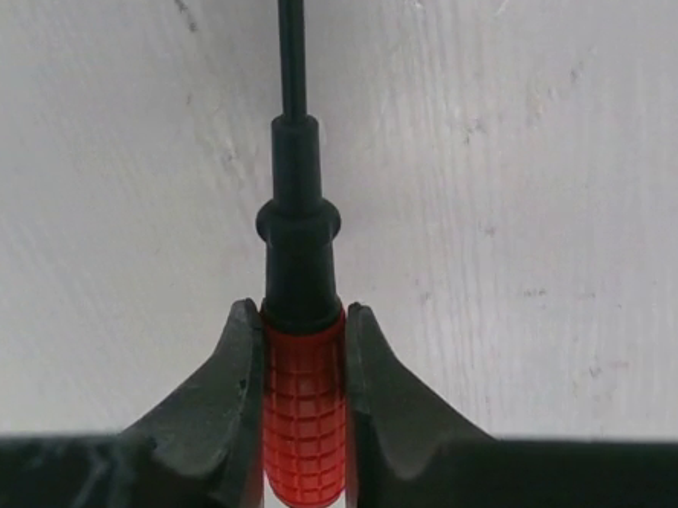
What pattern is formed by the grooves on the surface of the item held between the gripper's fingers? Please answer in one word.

Grid

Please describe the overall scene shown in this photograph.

A gripper with two dark fingers holds a tool-like object that has a red, textured grip and a black upper section narrowing to a thin shaft. Behind it is a pale, whitish surface with faint streaks and scattered dark marks.

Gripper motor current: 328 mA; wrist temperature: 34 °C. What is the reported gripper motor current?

The reported gripper motor current is 328 mA.

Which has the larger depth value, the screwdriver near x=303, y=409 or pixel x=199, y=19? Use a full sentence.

Seen from the camera, of the screwdriver near x=303, y=409 and pixel x=199, y=19 the further one is pixel x=199, y=19.

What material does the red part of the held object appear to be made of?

The red part appears to be made of plastic or rubber.

